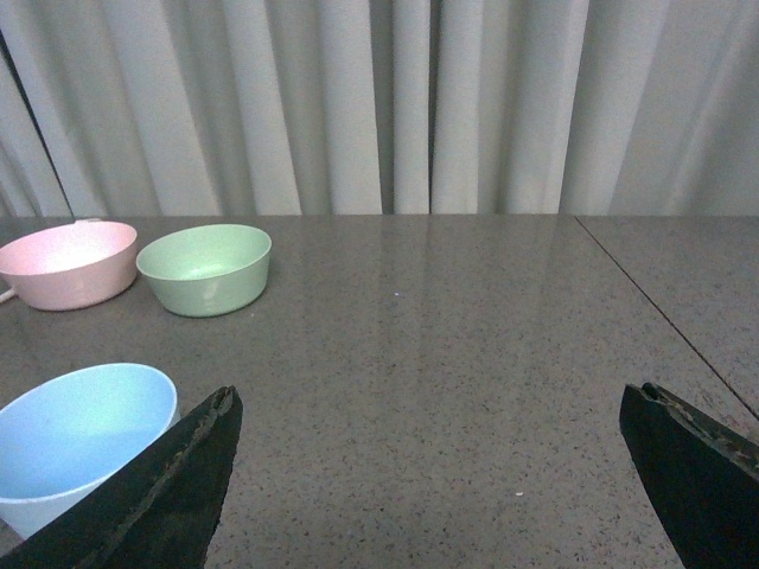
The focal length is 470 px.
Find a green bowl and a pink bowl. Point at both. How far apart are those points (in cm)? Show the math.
Green bowl: at (191, 281), depth ≈ 37.7 cm
Pink bowl: at (77, 255), depth ≈ 48.2 cm
Offset across the image ≈ 16.3 cm
Depth offset = 48.2 - 37.7 = 10.5 cm
Total distance = √(offset across the image² + depth offset²) = √(16.3² + 10.5²) = 19.4 cm
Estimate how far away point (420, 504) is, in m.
0.25
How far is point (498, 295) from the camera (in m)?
0.44
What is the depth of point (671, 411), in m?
0.09
